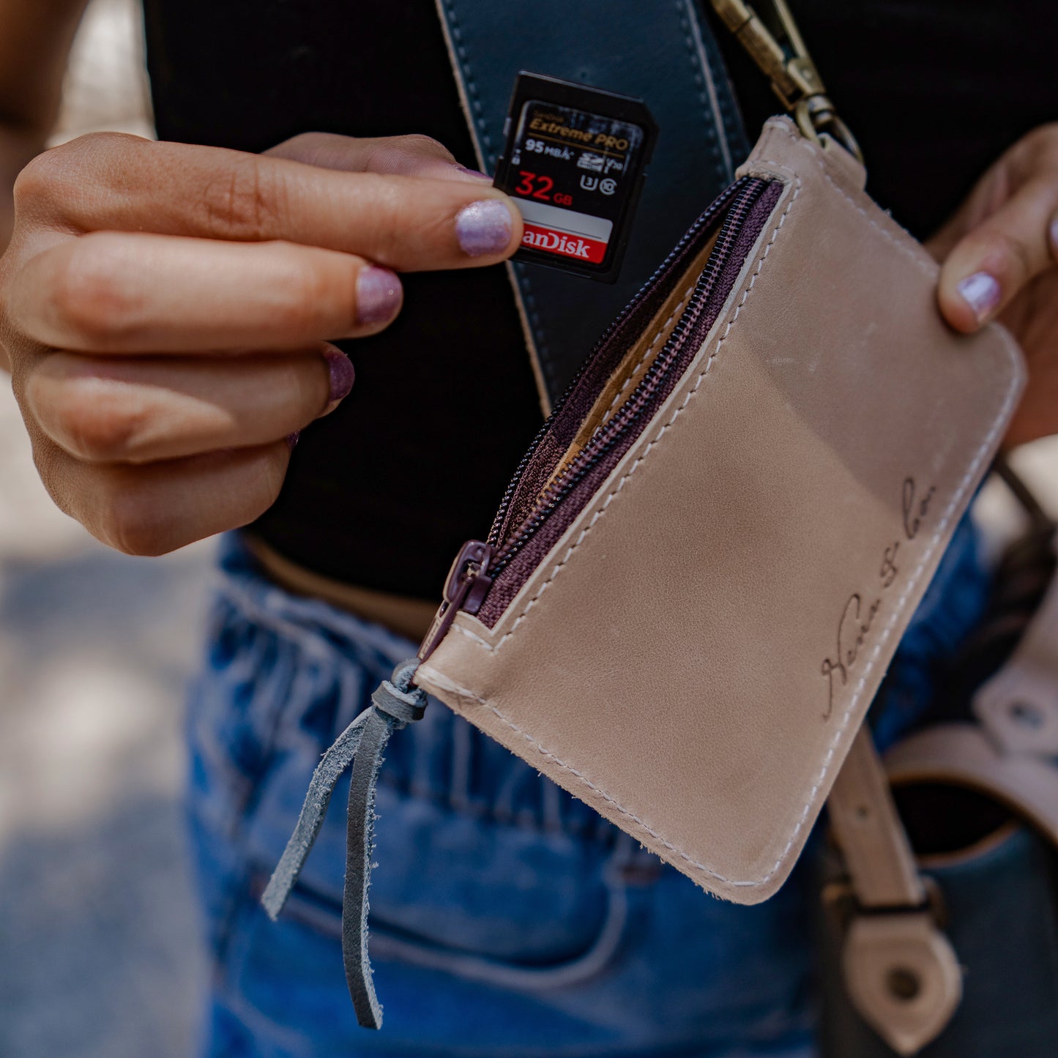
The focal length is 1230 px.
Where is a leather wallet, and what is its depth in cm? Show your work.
Location: (706, 537)
Endpoints: (377, 1025), (903, 232)
Size in the image = √((903 - 377)² + (1025 - 232)²) = 952 px
Real size ≈ 16.2 cm
Distance = focal length × real size / size in the image = 1230 × 16.2 / 952 = 20.9 cm
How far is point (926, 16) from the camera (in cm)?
23.9
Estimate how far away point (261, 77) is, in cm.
22.9
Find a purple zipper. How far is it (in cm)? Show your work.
Location: (610, 440)
Endpoints: (427, 656), (766, 182)
Size in the image = √((766 - 427)² + (656 - 182)²) = 583 px
Real size ≈ 9.6 cm
Distance = focal length × real size / size in the image = 1230 × 9.6 / 583 = 20.3 cm
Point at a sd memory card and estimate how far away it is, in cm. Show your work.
Location: (573, 171)
Endpoints: (565, 80), (582, 273)
Size in the image = √((582 - 565)² + (273 - 80)²) = 194 px
Real size ≈ 3.2 cm
Distance = focal length × real size / size in the image = 1230 × 3.2 / 194 = 20.3 cm
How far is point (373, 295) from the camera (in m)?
0.178
